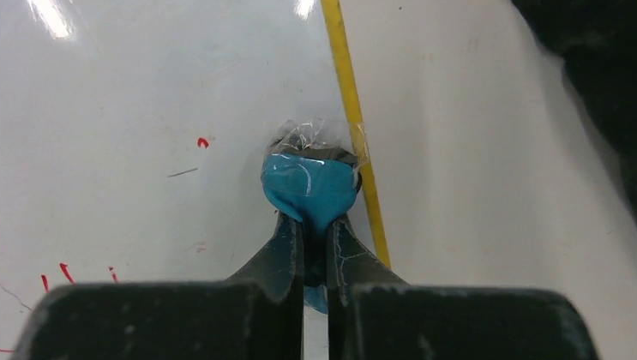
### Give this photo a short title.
Gripper above a marked white surface

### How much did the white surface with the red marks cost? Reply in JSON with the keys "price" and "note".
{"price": null, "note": "The photo doesn't show what it cost."}

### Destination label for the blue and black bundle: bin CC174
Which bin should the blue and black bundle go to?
It should go to bin CC174.

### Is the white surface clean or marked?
Marked, with some red strokes

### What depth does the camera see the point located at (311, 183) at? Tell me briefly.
Looks like 12.0 centimeters.

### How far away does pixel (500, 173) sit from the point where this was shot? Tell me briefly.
I'd estimate 31.2 centimeters.

